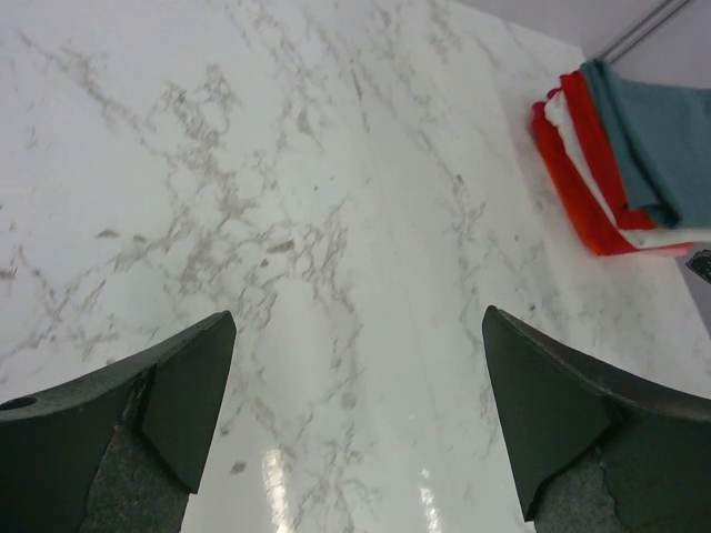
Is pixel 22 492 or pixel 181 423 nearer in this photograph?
pixel 22 492

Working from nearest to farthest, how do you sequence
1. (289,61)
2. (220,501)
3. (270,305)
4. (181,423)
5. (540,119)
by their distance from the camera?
(181,423) → (220,501) → (270,305) → (289,61) → (540,119)

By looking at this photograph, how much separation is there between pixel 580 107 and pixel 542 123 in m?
0.067

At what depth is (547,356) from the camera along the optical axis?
0.101m

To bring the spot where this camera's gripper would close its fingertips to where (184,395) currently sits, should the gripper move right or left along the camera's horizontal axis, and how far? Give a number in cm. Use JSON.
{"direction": "left", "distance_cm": 4.3}

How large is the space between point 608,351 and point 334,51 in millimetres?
466

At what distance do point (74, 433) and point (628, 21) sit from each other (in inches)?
38.19

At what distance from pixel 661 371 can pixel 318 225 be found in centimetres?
47.4

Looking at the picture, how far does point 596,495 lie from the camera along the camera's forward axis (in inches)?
3.09

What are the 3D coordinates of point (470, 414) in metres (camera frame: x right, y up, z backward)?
(0.097, -0.130, -0.386)

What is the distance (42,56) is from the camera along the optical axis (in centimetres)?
32.7

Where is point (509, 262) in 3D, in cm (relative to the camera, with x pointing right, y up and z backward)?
(16.4, 0.6, -48.4)

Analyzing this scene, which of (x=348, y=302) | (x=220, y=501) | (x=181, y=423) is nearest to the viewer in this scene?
(x=181, y=423)

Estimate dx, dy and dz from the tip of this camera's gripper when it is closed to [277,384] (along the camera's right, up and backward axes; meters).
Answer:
(-0.060, -0.067, -0.169)

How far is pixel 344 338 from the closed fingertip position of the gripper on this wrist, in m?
0.212

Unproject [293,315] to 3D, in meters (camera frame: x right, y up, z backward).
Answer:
(-0.054, -0.038, -0.344)

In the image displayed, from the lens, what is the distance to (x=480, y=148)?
538 millimetres

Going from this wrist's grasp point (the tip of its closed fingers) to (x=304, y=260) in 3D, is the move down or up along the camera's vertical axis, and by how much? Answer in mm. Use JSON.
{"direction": "up", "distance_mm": 25}

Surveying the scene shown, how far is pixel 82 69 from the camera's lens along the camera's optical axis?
1.108 ft

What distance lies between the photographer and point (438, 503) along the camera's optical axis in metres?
0.342

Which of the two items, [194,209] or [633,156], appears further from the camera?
[633,156]

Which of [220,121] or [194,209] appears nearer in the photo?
[194,209]

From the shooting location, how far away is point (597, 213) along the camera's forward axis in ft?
1.756

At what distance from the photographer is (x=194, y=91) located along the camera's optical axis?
37.8 cm

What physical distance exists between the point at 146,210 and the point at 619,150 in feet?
1.534

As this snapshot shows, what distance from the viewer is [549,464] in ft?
0.321

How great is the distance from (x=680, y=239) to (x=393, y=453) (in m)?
0.419
